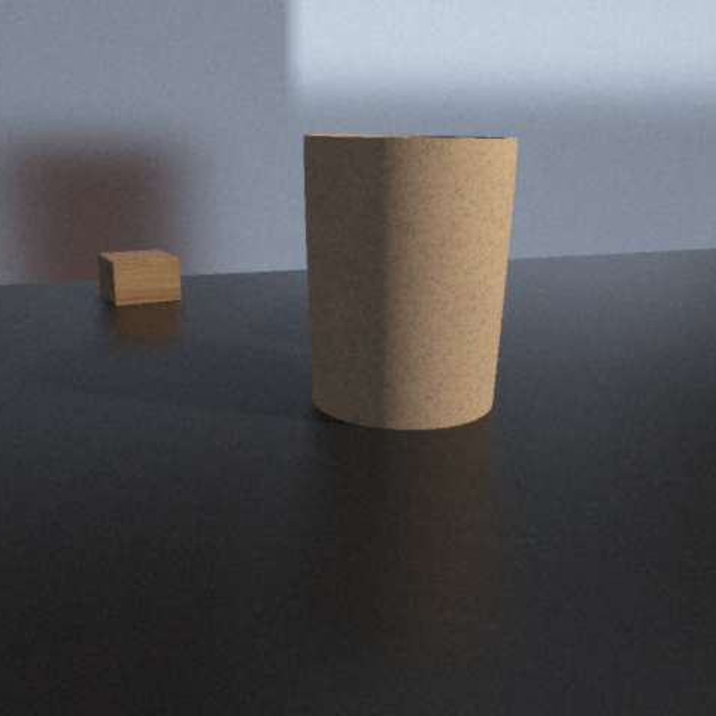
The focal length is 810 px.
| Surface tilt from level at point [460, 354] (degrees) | 88 deg |
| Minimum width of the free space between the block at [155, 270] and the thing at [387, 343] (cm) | 18 cm |
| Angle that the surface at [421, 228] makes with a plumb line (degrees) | 2 deg |
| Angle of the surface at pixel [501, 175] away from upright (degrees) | 1 deg |
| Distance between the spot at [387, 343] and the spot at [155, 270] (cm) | 25 cm |
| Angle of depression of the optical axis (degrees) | 16 deg |
